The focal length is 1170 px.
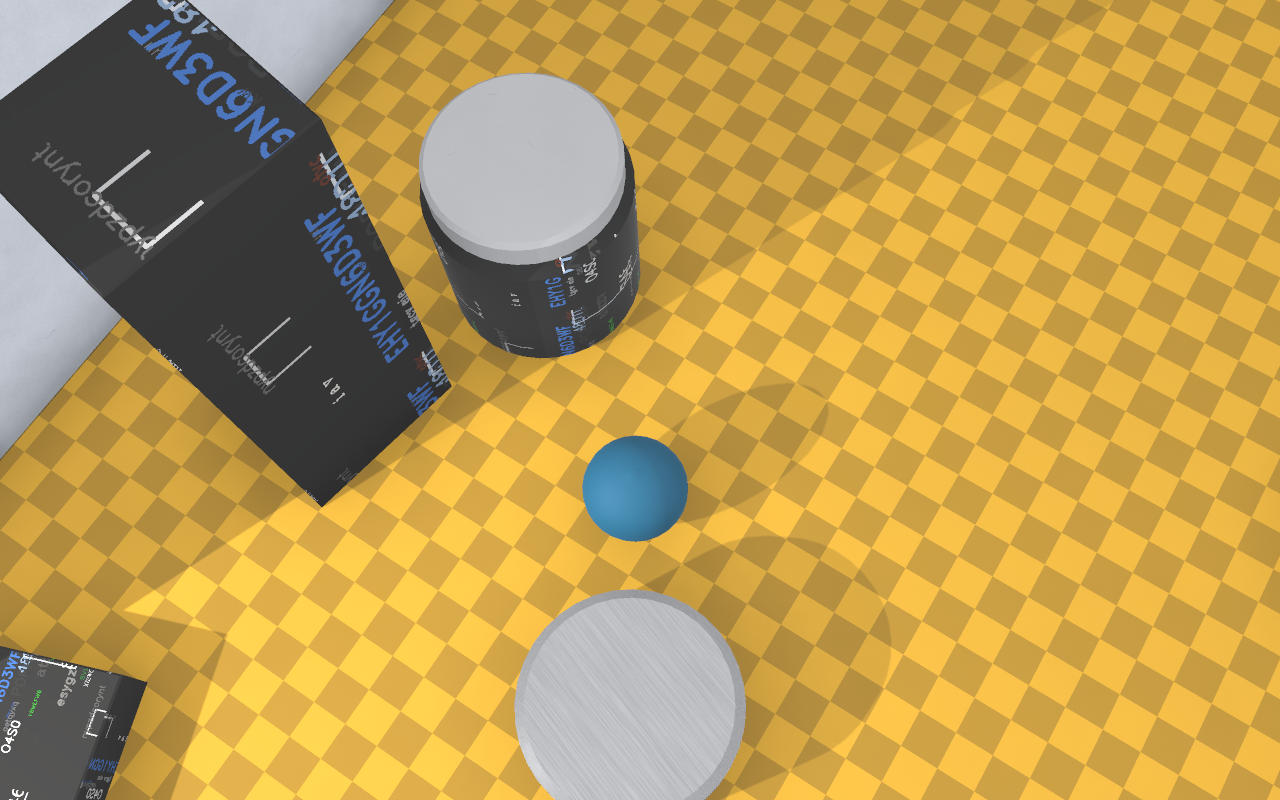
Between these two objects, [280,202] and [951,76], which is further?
[951,76]

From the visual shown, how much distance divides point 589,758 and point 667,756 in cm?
2.8

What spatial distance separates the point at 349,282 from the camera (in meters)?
0.39

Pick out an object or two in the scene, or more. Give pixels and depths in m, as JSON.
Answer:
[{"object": "box", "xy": [222, 236], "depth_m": 0.323}, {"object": "ball", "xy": [635, 488], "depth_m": 0.448}]

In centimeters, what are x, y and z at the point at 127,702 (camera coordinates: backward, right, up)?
(-45.4, -19.9, -11.7)

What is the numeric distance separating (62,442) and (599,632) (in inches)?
9.99

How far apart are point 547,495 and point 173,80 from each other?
228 mm

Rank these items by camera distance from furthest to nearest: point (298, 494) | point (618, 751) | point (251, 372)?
1. point (298, 494)
2. point (618, 751)
3. point (251, 372)

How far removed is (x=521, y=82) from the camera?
44.5 cm

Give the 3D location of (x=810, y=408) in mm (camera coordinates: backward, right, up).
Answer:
(-501, 73, -4)

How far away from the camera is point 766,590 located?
1.556ft

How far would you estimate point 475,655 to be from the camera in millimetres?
468

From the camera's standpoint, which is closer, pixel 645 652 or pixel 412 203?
pixel 645 652

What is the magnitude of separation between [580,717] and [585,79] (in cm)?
30.4

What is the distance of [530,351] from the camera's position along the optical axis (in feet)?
1.64

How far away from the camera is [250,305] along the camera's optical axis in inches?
13.97

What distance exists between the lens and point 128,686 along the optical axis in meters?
0.45

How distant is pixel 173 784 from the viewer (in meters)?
0.45
